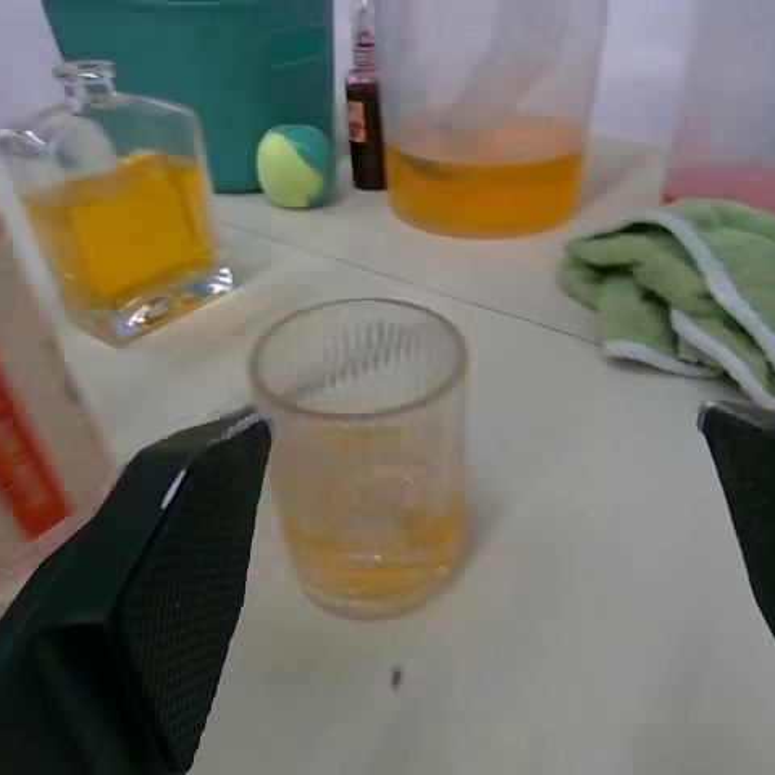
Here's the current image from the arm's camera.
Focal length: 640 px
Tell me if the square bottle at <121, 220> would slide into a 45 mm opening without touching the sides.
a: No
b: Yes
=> a
